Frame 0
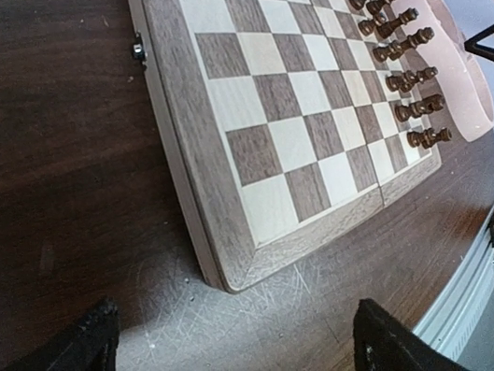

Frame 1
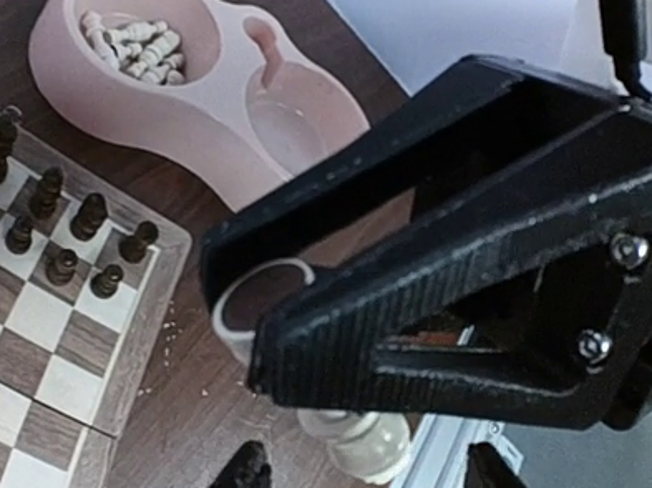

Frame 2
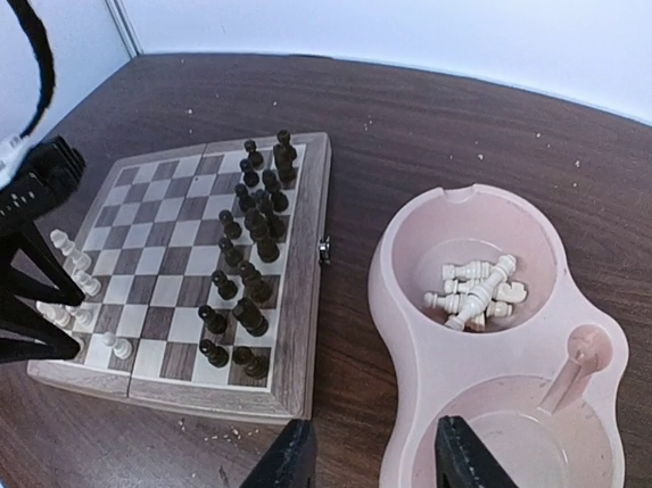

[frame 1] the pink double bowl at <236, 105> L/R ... left
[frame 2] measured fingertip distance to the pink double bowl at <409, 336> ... 144 millimetres
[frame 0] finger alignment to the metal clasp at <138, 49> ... left: 59 millimetres, up: 73 millimetres
